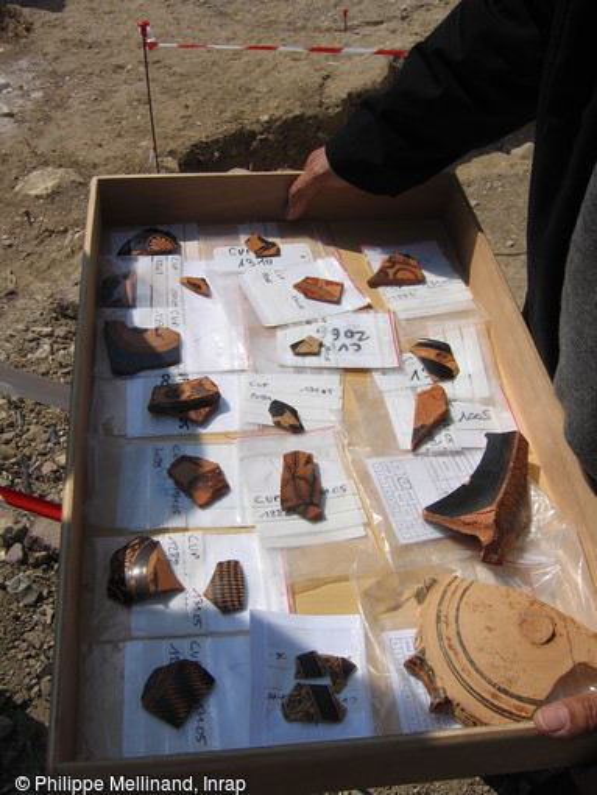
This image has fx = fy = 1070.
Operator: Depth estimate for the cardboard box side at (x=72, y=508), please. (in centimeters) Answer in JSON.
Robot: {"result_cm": 91}
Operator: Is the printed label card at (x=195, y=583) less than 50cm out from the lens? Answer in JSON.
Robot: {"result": false}
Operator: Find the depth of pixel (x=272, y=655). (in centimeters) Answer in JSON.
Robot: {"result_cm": 88}
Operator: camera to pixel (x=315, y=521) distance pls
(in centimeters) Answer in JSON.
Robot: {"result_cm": 97}
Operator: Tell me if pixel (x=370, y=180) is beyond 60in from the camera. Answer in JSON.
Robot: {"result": false}
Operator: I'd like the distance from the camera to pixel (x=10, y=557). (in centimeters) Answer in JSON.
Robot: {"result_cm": 135}
